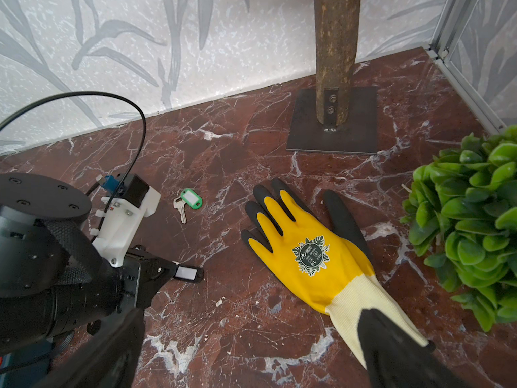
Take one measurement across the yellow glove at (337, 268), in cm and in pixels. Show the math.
Physical span: about 10.0 cm
Endpoints: (303, 300), (365, 243)
Span in pixels = sqrt((365 - 303)^2 + (300 - 243)^2) = 84 px
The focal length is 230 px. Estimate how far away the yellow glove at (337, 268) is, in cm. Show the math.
Depth = focal length * physical span / span in pixels = 230 * 10.0 / 84 = 27.4 cm
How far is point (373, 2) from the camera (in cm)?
41.6
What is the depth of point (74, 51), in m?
0.463
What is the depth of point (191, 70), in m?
0.504
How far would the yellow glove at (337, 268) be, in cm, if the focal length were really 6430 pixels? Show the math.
Depth = focal length * physical span / span in pixels = 6430 * 10.0 / 84 = 765.5 cm
